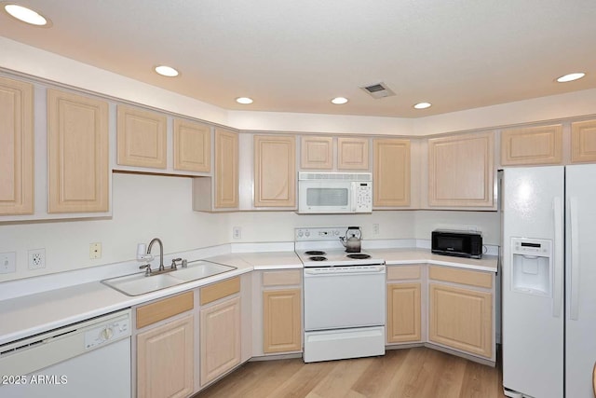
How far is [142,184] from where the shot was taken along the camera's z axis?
235 centimetres

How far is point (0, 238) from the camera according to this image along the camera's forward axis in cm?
165

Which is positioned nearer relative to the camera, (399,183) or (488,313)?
(488,313)

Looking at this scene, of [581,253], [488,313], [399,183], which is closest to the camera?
[581,253]

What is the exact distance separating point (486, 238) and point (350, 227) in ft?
4.51

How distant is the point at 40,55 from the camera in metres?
1.79

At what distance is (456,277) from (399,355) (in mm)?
906

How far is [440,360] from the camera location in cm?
265

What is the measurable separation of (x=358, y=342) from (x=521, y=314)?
1278 mm

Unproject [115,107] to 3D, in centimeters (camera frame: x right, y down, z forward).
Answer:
(-117, -59, 188)

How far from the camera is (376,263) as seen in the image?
2.70 metres

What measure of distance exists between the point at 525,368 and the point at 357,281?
131 cm

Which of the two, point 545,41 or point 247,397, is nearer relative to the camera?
point 545,41

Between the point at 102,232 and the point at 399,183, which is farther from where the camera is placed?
the point at 399,183

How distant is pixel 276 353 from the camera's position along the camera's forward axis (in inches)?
102

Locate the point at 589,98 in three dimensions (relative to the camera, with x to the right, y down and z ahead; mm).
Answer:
(2445, -842, 2455)

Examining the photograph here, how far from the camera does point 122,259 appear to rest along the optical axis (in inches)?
86.6

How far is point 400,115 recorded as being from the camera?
3201 mm

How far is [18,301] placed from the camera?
1.63 m

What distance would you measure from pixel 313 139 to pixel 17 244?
2.34 m

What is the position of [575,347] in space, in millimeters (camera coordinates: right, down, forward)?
(1821, 973, 1927)

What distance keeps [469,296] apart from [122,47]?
3.19 meters

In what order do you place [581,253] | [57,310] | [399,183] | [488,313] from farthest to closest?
[399,183]
[488,313]
[581,253]
[57,310]
